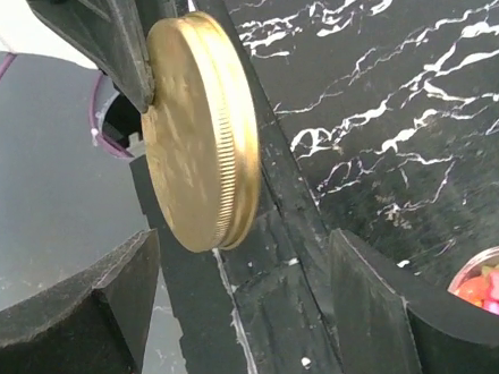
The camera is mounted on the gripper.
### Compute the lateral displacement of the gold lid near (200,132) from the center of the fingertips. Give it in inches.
Should be 0.5in left.

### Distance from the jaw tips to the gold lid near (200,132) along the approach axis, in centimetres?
About 2.8cm along the axis.

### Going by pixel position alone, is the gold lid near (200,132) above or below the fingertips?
The gold lid near (200,132) appears above the fingertips in the photo.

